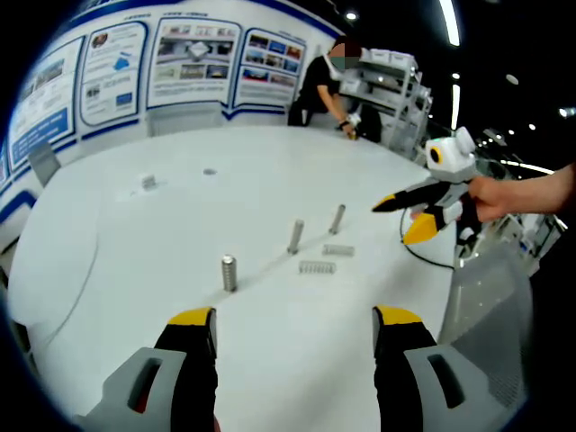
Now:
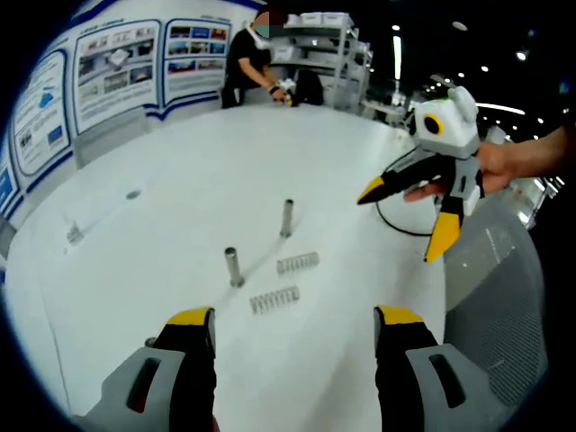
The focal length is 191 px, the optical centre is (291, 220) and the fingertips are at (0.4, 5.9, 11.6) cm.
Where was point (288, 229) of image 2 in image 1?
[336, 229]
